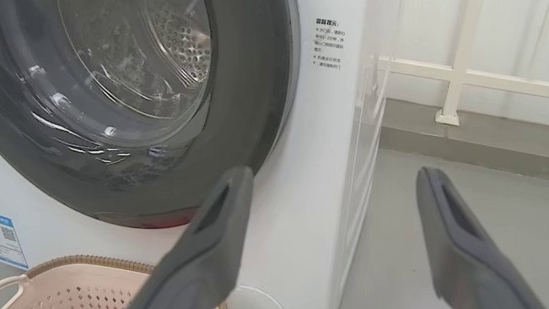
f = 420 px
nearer the camera? the surface at [454, 31] or the surface at [271, 46]
Tell me briefly.
The surface at [271, 46], I think.

nearer the camera? the surface at [473, 105] or the surface at [326, 224]
Tell me briefly.
The surface at [326, 224], I think.

nearer the camera? the surface at [105, 270] or the surface at [180, 53]
Tell me briefly.
The surface at [180, 53], I think.

